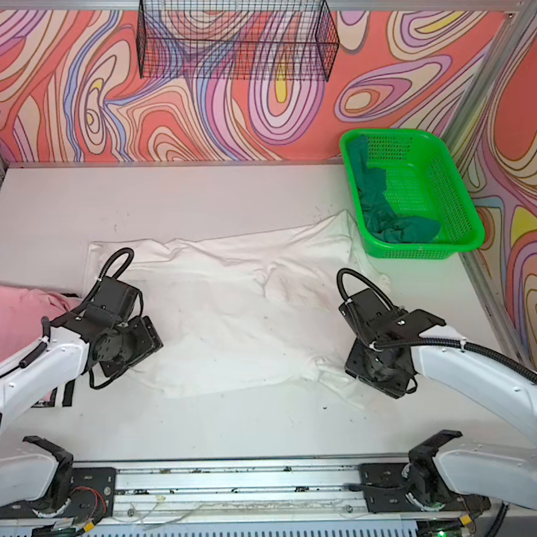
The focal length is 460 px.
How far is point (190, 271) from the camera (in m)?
1.02
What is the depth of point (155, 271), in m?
1.03
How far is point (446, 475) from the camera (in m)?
0.63
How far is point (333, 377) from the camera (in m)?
0.87
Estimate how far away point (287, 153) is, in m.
1.26
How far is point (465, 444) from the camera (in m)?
0.63
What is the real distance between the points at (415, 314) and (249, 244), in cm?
46.8
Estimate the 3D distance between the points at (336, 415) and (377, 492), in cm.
13.2
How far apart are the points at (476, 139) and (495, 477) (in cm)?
82.8
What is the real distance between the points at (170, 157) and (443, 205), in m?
0.71
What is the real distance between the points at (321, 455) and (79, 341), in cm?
48.3
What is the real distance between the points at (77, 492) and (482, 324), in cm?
83.9
